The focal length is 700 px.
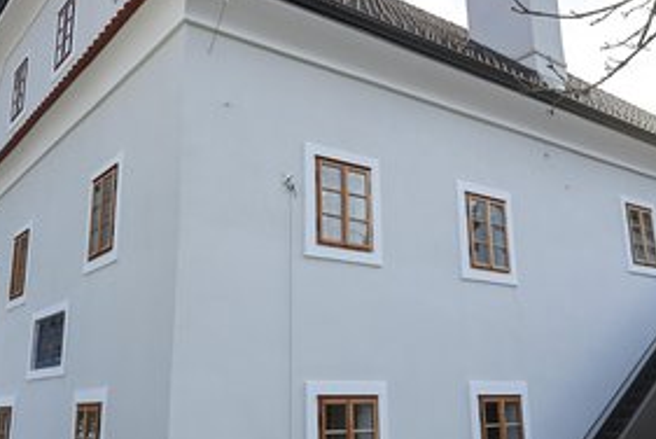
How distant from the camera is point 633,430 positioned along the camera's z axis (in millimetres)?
8831

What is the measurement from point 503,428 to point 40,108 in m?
8.48

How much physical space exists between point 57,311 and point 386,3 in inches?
323

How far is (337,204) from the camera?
8.63 m

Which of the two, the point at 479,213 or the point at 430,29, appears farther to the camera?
the point at 430,29

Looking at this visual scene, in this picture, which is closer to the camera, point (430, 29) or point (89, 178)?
point (89, 178)

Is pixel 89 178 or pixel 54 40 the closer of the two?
pixel 89 178

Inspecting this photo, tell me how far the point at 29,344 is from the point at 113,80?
4411 millimetres

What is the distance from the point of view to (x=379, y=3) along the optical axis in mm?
12621

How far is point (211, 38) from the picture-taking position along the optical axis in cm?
803

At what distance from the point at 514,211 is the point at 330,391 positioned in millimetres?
4455

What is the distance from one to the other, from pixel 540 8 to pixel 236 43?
7750mm

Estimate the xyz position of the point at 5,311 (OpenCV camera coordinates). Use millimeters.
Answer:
(-5687, 1614, 12279)

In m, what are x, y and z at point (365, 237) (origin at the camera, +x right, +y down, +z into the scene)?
(0.46, 0.21, 8.72)

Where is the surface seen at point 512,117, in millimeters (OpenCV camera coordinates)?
(2900, -1611, 11011)

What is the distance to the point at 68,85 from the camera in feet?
33.5

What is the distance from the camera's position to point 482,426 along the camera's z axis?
360 inches

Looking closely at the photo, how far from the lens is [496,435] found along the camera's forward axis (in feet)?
30.8

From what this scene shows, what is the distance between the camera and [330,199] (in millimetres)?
8610

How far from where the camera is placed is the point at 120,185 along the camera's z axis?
8885 millimetres

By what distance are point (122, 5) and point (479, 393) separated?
7.08 meters
